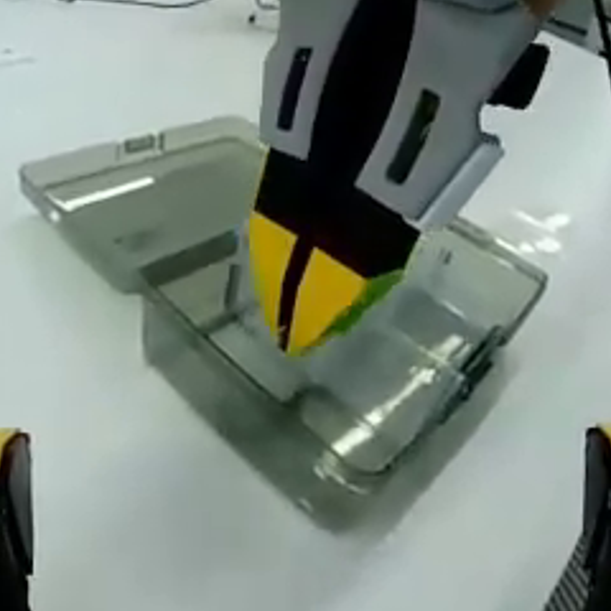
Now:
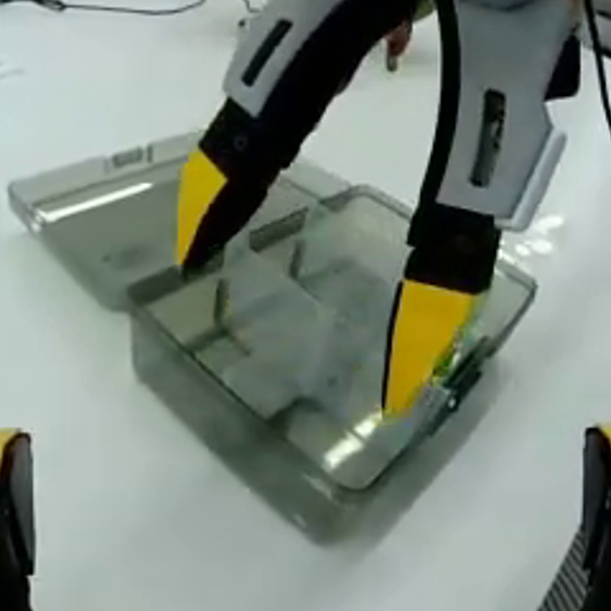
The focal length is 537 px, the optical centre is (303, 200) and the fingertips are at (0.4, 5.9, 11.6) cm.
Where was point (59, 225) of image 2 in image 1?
[75, 214]
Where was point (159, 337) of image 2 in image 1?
[173, 319]
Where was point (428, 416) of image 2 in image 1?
[440, 404]
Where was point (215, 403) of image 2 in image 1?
[228, 386]
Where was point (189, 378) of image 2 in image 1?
[203, 360]
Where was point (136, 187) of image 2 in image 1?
[150, 177]
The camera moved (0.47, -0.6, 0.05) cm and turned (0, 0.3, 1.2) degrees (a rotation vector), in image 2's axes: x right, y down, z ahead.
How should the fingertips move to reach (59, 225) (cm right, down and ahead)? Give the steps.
Same point in image 1: (75, 214)
Lens distortion: too large to triangulate
Depth by eye ≈ 24.8 cm
Right of the camera ≈ -12.1 cm
Down from the camera ≈ 1.3 cm
Offset = (right, down, depth) − fingertips = (-12.1, 1.3, 24.8) − (0.4, 5.9, 11.6) = (-12.5, -4.6, 13.2) cm
If I closed now, would that point be between the fingertips? no
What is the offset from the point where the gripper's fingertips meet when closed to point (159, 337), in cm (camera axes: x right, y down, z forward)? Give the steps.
Same point in image 1: (173, 319)
Lens distortion: too large to triangulate
Depth by eye ≈ 18.0 cm
Right of the camera ≈ -5.1 cm
Down from the camera ≈ 4.8 cm
Offset = (right, down, depth) − fingertips = (-5.1, 4.8, 18.0) − (0.4, 5.9, 11.6) = (-5.5, -1.1, 6.4) cm
If I closed now, would that point be between the fingertips? no
